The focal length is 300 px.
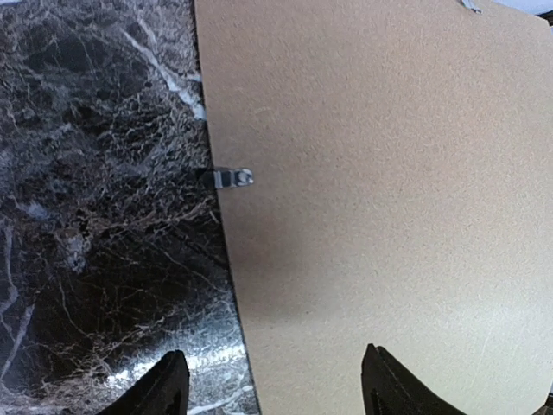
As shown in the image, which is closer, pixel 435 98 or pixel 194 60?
pixel 194 60

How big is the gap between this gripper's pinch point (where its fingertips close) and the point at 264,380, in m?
0.067

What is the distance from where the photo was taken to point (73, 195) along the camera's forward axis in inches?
4.14

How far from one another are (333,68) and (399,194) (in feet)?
0.294

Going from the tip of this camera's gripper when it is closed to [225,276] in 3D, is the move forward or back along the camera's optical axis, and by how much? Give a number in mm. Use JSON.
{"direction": "forward", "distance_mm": 46}

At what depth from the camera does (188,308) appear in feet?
0.421

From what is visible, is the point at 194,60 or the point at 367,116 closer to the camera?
the point at 194,60

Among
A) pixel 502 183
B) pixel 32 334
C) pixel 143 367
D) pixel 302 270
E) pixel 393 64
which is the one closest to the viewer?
pixel 32 334

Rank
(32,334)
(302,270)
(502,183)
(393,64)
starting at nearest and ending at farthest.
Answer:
(32,334) → (302,270) → (393,64) → (502,183)

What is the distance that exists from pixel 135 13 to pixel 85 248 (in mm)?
116

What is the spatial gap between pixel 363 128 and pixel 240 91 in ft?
0.256

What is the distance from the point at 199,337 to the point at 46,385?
3.15 inches

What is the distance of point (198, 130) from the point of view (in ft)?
0.438

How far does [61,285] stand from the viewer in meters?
0.100

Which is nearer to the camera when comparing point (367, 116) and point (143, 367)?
point (143, 367)

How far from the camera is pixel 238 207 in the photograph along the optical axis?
142mm

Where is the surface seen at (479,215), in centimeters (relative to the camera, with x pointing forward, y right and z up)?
(20.7, 17.8, -0.6)

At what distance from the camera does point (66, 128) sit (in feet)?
0.339

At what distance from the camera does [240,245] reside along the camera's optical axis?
141 mm

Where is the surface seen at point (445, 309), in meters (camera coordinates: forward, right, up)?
(0.194, 0.138, -0.078)

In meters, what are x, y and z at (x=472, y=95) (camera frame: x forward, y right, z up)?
(0.210, 0.183, 0.101)

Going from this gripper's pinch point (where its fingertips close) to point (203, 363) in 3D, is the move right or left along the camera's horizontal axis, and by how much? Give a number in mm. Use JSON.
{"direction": "left", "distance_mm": 35}

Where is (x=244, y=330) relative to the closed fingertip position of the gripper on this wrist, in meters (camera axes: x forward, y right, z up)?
(0.049, -0.015, -0.008)

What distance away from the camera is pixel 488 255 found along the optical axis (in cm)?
21.2

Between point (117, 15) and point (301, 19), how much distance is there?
109 mm

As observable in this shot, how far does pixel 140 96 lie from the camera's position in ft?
0.393

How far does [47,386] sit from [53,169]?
0.321ft
